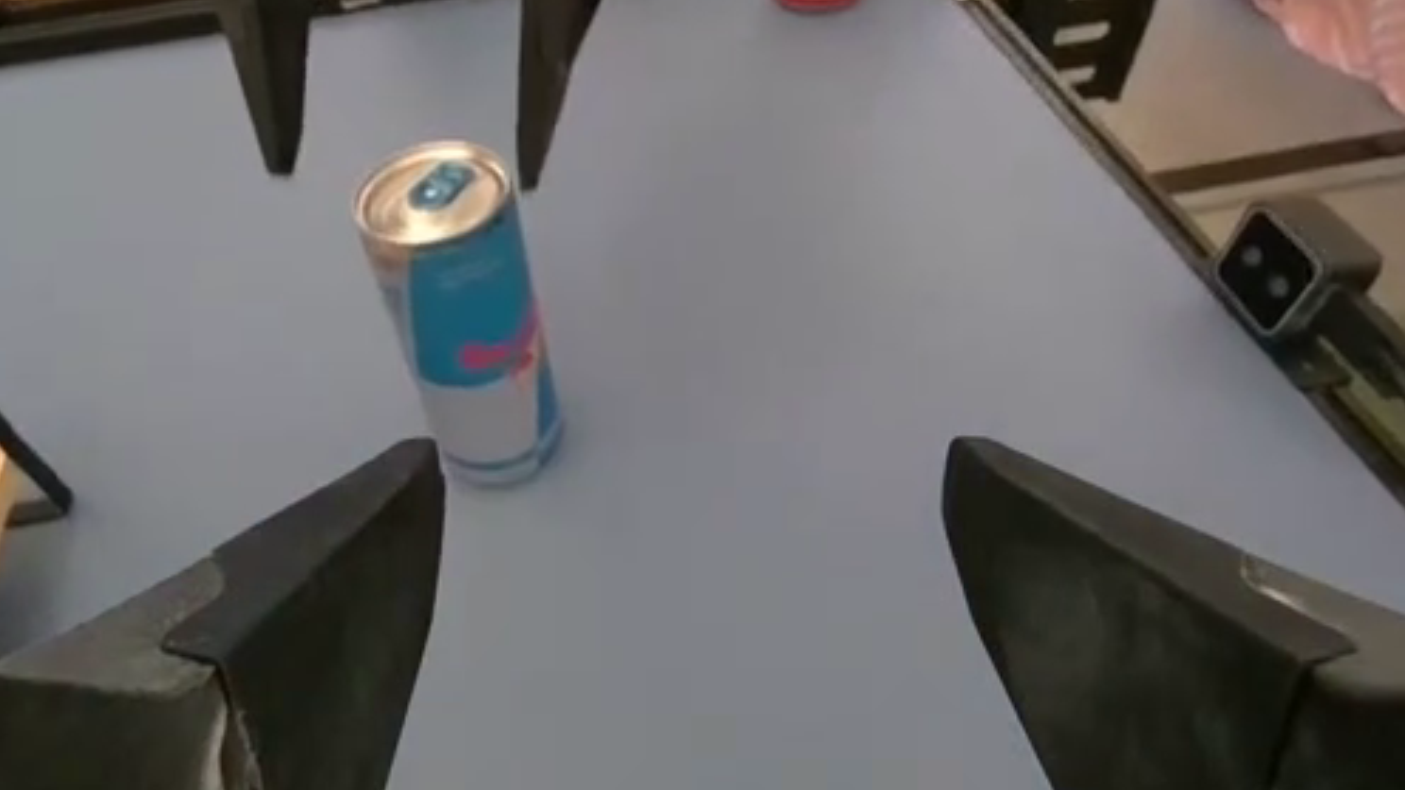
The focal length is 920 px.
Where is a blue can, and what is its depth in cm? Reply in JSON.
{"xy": [463, 318], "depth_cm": 31.8}
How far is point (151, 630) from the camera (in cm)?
6.3
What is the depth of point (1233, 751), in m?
0.063
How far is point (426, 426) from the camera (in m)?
0.415
